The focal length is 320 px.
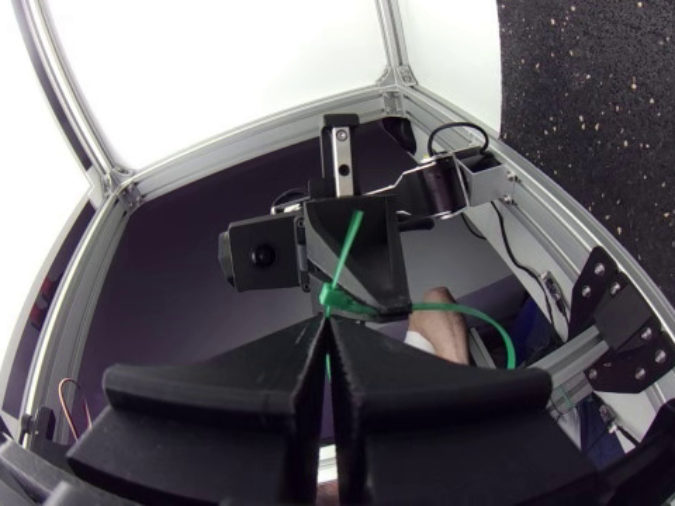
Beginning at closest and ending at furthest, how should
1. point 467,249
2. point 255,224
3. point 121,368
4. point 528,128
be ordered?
point 121,368, point 255,224, point 528,128, point 467,249

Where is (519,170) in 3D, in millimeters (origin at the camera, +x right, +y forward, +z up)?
(237, 357, 104)

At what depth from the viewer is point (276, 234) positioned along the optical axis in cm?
19.8

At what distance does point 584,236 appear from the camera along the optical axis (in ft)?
0.891

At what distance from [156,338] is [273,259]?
1.653 meters

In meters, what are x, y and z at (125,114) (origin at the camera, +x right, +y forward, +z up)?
(-0.497, 0.577, 0.319)

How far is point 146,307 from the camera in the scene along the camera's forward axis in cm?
155.3

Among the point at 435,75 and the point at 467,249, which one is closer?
the point at 435,75

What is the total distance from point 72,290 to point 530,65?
768 mm

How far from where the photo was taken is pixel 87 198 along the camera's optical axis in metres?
0.563

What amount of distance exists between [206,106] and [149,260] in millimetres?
1365

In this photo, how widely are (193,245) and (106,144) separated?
43.86 inches

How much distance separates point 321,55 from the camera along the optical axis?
2.021 feet

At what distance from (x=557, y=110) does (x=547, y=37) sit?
0.277 ft

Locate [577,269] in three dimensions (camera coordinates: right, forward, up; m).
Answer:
(0.279, 0.295, -0.023)

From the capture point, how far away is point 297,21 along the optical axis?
54.9cm

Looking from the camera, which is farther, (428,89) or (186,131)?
(186,131)

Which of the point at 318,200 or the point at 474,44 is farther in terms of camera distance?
the point at 474,44

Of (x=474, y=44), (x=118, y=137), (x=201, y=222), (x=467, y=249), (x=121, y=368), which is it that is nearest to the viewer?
(x=121, y=368)

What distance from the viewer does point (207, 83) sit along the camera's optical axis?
1.954ft

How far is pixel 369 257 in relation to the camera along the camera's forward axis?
0.478 feet

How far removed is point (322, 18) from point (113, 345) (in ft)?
6.266

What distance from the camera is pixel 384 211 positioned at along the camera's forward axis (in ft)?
0.541
